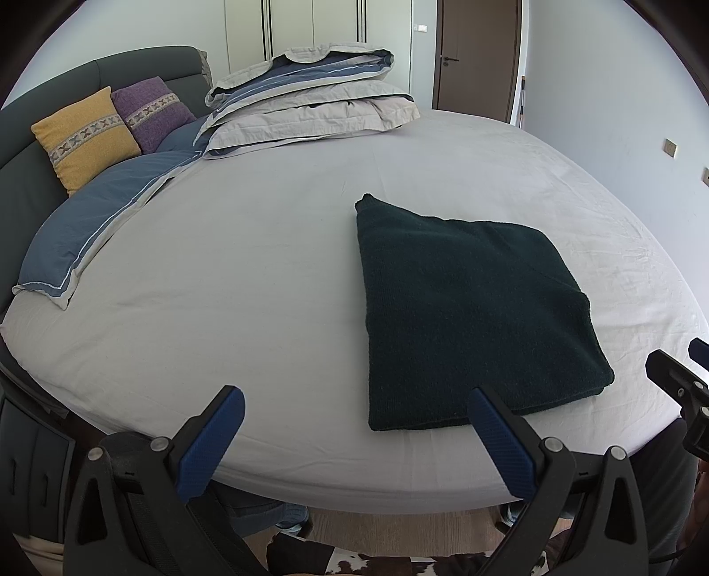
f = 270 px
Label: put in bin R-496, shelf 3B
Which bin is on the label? The label says bin R-496.
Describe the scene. A bedroom is seen through a wide-angle lens, with a large bed covered by a pale sheet. A folded dark green cloth lies on the bed, with pillows and a pile of folded bedding toward the headboard. Black gripper parts with blue pads are in the foreground, and there is a brown door at the back.
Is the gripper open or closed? The gripper in the foreground is open.
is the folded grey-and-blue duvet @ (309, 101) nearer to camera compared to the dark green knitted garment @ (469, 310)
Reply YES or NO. NO.
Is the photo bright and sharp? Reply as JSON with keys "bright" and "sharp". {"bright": true, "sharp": true}
